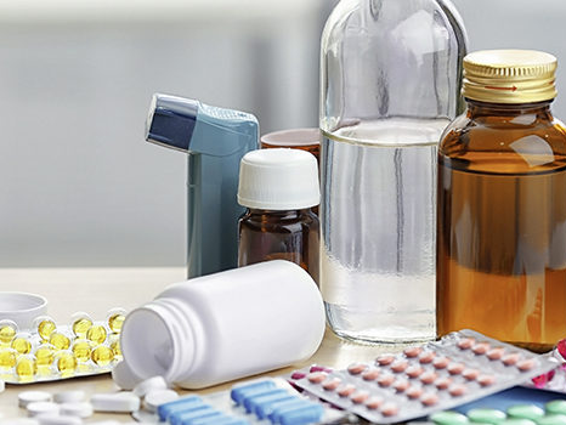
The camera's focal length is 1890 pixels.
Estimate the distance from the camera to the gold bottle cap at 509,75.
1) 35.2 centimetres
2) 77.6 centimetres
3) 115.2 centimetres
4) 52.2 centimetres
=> 2
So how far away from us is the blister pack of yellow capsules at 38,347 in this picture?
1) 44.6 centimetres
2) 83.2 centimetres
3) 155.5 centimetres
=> 2
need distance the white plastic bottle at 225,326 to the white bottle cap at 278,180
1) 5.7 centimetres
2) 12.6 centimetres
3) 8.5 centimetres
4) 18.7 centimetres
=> 3
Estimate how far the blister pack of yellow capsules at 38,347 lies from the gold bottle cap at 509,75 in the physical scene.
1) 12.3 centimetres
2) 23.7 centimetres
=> 2
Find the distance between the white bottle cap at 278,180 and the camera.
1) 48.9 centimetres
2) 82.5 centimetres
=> 2
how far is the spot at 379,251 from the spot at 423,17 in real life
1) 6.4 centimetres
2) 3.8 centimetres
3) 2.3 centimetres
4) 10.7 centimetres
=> 4
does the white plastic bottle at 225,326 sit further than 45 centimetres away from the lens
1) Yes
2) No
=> 1
